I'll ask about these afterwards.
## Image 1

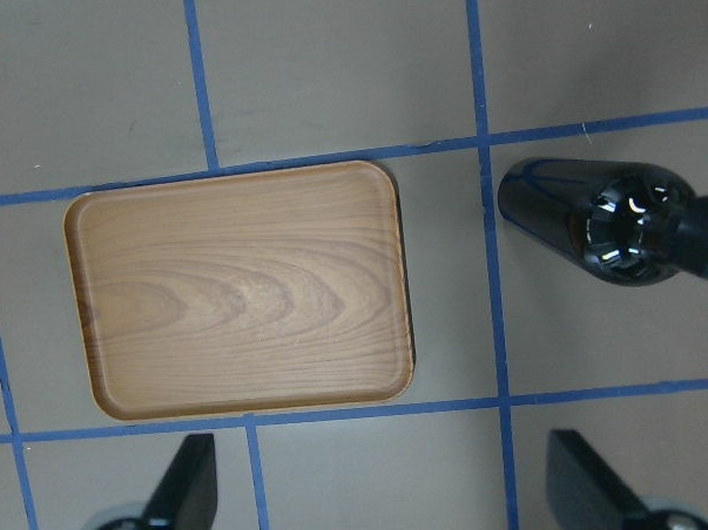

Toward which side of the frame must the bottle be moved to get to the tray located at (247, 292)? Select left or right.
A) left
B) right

A)

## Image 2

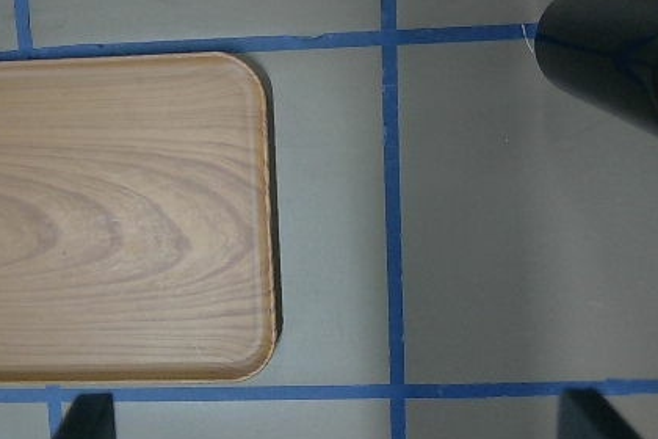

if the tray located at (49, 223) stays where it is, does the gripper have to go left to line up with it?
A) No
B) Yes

B)

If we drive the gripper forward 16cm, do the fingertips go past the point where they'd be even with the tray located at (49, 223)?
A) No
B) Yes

A)

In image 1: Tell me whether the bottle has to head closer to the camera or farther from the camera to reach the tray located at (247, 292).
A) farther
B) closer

A)

